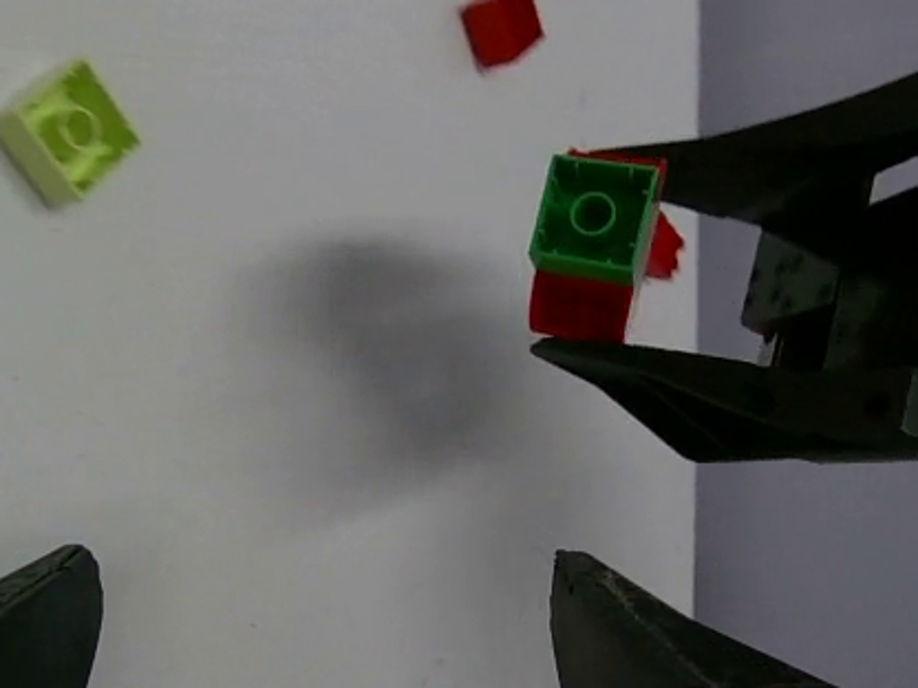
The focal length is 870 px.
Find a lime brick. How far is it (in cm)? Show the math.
Pixel: (65, 129)
Edges: (19, 169), (114, 97)
Size in the image = √((114 - 19)² + (169 - 97)²) = 119 px
Actual size ≈ 3.8 cm
Distance from the camera = focal length × actual size / size in the image = 870 × 3.8 / 119 = 27.8 cm
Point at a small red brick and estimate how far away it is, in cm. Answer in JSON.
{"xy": [502, 23], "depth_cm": 42.0}
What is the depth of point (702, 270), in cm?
69.5
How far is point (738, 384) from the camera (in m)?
0.263
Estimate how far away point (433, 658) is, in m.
0.469
